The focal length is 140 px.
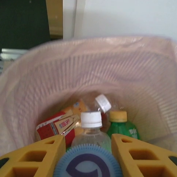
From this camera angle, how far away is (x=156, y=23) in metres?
0.48

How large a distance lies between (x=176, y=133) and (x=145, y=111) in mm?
71

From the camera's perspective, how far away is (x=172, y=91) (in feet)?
0.68

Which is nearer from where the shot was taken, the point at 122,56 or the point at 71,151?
the point at 71,151

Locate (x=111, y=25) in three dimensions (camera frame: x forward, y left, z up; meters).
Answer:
(0.488, -0.078, 0.213)

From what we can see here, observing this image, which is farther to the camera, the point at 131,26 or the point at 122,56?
the point at 131,26

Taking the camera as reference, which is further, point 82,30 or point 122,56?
point 82,30

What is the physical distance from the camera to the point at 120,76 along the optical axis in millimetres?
234

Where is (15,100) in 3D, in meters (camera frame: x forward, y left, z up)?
(0.149, 0.077, -0.013)

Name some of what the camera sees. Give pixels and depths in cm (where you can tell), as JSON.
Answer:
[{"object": "clear bottle", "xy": [89, 139]}, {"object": "bin", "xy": [17, 85], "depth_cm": 14.4}]

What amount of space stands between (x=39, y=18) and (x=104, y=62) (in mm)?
1591

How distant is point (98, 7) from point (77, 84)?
307 millimetres

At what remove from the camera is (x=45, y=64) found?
0.16 m

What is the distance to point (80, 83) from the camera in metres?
0.23

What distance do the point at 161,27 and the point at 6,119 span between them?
54.7 cm

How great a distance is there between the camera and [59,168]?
0.07 m

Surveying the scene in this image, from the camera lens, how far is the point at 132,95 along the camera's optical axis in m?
0.29

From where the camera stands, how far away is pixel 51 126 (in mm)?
233
